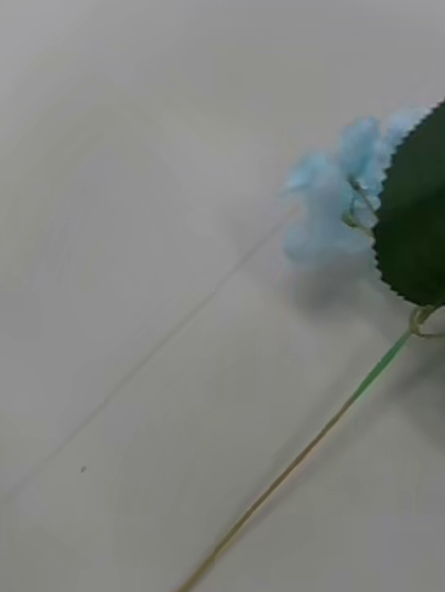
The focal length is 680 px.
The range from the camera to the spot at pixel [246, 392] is 38.4 centimeters.
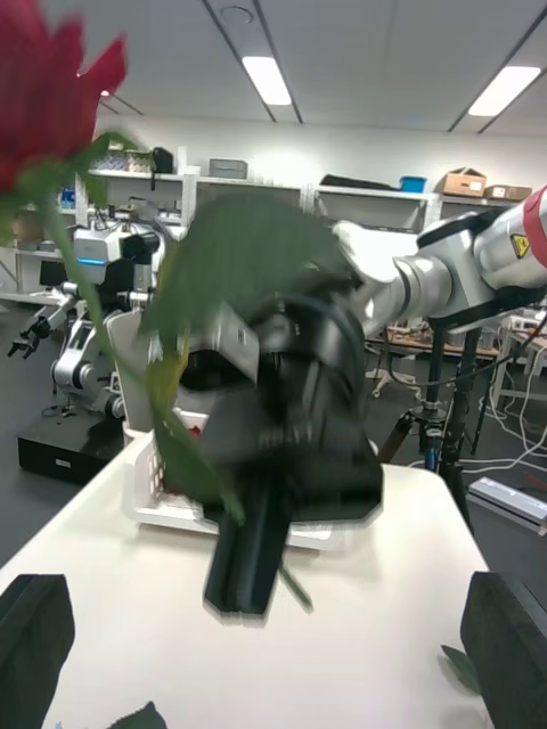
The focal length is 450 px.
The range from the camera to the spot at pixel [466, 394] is 114.4 centimeters.
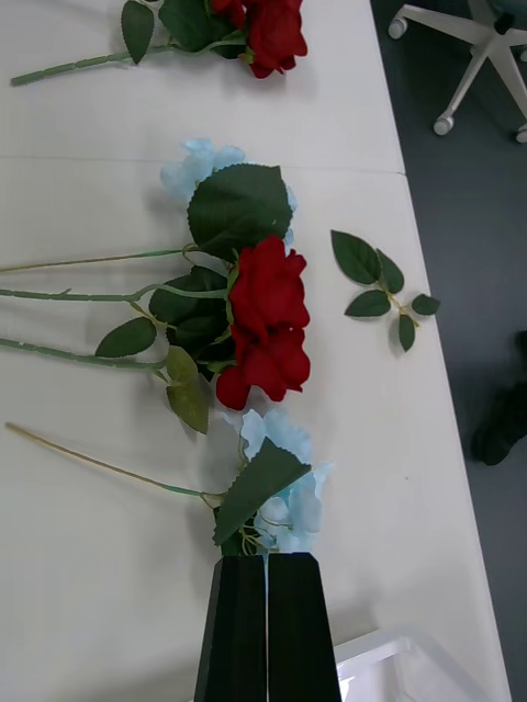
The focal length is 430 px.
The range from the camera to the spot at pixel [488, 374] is 149.4 centimeters.
